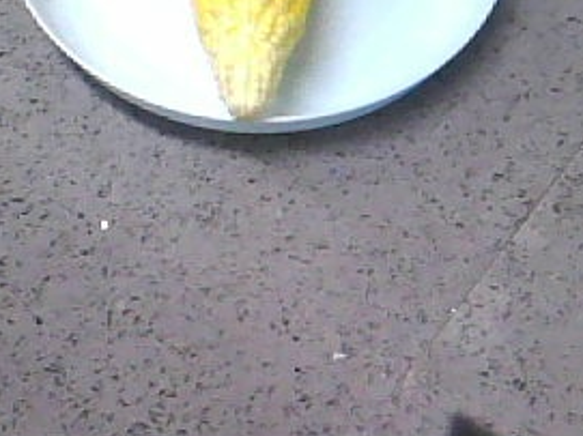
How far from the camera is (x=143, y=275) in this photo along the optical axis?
0.34 m

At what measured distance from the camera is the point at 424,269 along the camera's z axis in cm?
34.6

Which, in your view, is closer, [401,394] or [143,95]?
[401,394]

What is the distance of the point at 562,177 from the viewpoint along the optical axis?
367 millimetres

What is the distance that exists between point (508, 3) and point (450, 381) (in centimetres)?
15.7

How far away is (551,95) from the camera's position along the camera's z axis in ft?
1.26

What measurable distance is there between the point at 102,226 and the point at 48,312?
35mm

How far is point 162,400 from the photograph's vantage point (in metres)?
0.32

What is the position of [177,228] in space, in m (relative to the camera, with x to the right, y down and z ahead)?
(-0.038, 0.004, 0.348)

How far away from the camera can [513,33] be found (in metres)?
0.40

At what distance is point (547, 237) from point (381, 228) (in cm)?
5.5

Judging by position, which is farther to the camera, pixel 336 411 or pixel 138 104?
pixel 138 104

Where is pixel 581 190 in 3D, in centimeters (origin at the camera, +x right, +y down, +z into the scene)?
(9.8, -0.9, 36.5)

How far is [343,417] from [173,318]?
61mm

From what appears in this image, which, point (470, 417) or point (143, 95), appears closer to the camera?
point (470, 417)

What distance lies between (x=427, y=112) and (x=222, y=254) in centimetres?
9.2

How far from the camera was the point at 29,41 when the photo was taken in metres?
0.38

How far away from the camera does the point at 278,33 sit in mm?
344

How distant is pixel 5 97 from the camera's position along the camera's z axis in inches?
14.59

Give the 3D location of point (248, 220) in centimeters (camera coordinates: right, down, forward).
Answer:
(-1.4, 0.1, 35.1)
